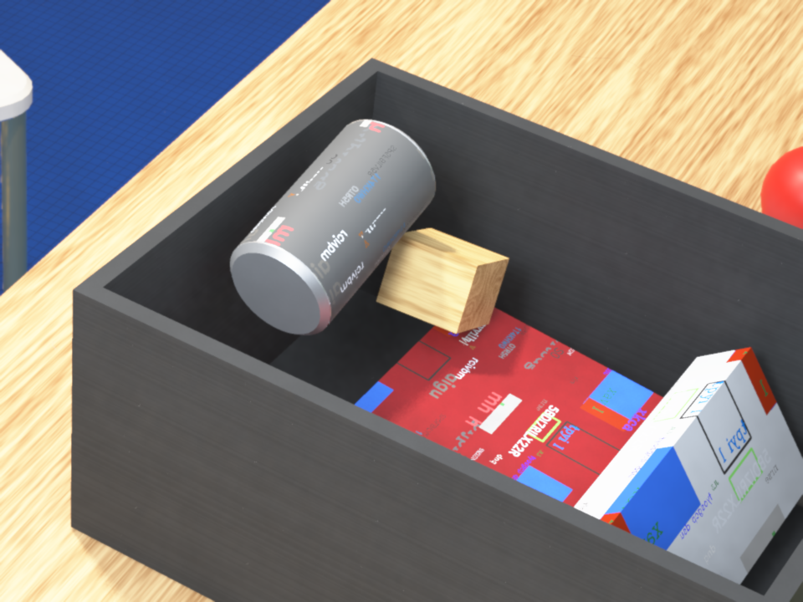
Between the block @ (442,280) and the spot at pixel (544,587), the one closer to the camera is the spot at pixel (544,587).
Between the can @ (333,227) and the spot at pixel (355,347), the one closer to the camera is the can @ (333,227).
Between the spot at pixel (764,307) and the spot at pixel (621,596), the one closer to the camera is the spot at pixel (621,596).
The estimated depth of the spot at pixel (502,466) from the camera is 1.21 m.
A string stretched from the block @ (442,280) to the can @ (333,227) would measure 0.09 m.
